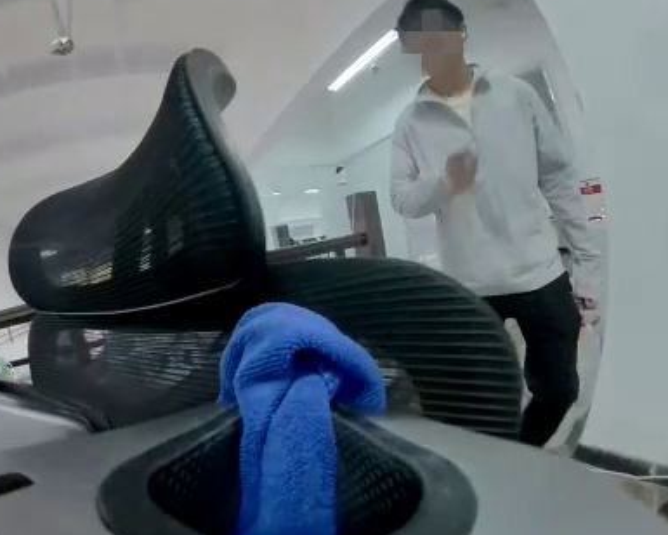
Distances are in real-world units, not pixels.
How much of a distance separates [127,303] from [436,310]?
0.209m

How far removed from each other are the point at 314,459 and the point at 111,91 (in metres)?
4.460

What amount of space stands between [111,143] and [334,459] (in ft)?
17.609

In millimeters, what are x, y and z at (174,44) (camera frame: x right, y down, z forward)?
(-1790, -2741, 2236)

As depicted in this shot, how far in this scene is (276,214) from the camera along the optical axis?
13.024ft

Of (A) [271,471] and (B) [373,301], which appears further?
(B) [373,301]

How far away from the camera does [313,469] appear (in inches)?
2.96

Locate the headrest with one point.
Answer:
(143, 224)

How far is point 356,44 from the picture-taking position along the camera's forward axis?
1360mm

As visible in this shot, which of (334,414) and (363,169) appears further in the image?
(363,169)

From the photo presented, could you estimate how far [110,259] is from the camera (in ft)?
0.567

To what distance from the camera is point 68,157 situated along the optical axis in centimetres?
293.7

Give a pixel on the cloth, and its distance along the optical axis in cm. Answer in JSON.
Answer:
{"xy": [292, 407], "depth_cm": 7.8}

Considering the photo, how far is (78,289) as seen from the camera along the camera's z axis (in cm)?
18.4

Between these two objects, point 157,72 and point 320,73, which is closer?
point 320,73

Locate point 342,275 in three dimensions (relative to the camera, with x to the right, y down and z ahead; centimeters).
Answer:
(0.4, 0.4, 12.5)

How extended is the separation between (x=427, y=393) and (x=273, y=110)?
257.3cm

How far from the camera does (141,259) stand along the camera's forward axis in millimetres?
155

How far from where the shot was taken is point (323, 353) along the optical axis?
0.289 feet
